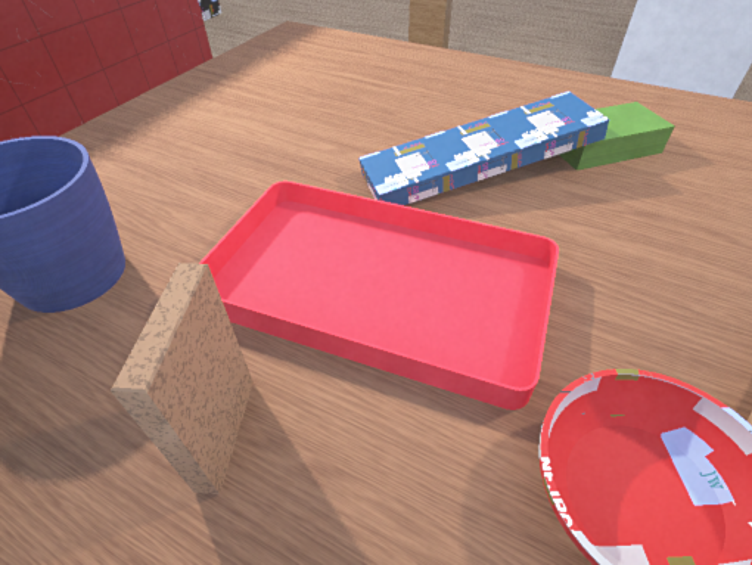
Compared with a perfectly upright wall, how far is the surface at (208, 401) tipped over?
~0 deg
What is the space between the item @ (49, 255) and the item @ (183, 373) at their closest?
~101 millimeters
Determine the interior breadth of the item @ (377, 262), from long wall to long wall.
~111 millimeters
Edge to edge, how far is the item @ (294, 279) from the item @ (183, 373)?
~30 millimeters
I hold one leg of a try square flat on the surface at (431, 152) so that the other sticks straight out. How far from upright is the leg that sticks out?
~8 deg
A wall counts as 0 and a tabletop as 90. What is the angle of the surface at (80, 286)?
~10 deg
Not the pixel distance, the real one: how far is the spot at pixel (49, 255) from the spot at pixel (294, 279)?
~127 millimeters
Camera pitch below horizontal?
~46 deg
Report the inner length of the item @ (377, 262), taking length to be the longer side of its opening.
~193 millimeters
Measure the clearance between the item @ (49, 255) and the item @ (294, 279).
~51 millimeters
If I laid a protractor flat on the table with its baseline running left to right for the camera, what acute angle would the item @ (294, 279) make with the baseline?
~21 deg
